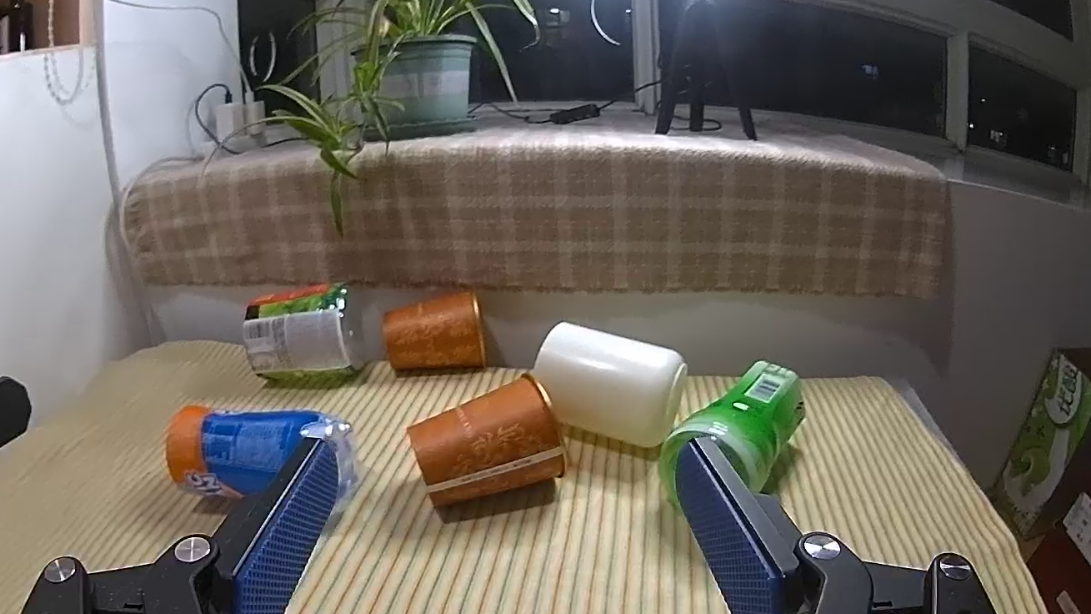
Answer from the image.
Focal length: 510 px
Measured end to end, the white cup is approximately 10.1 centimeters.
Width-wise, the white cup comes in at 6.8 centimeters.
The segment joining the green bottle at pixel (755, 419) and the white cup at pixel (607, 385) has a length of 10.0 centimeters.
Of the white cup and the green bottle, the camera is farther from the white cup.
